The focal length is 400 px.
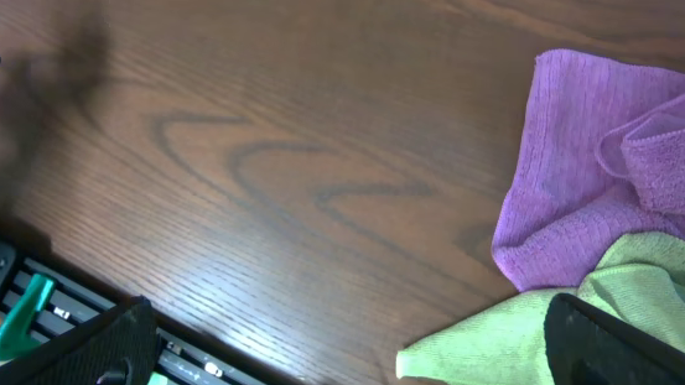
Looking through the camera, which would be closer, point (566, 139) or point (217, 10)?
point (566, 139)

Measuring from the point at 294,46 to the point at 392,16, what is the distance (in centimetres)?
10.5

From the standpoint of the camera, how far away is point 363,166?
0.38 meters

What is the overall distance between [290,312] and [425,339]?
12.0 cm

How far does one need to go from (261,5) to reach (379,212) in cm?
25.7

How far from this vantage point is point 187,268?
386 millimetres

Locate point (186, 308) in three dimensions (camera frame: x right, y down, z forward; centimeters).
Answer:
(-14.6, 10.9, 38.0)

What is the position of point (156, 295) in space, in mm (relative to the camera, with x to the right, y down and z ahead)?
(-177, 98, 386)

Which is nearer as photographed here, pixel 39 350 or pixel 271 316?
pixel 39 350

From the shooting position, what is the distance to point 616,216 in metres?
0.30

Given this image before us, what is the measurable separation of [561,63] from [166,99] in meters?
0.39

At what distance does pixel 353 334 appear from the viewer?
13.99 inches

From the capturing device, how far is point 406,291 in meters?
0.35

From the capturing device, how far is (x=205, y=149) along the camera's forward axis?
0.41m

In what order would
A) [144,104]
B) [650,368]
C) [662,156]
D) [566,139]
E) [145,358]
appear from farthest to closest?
[144,104] > [566,139] > [662,156] > [145,358] > [650,368]

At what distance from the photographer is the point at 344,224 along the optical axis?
373 millimetres

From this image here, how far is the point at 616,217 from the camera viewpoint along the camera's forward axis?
30.4cm

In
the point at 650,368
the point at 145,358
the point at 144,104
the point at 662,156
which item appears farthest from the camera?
the point at 144,104

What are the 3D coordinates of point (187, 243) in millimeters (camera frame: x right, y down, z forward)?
(-150, 49, 391)

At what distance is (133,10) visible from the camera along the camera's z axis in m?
0.45

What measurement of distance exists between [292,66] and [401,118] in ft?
0.41

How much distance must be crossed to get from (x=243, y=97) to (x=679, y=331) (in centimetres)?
41.4

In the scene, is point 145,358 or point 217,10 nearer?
point 145,358
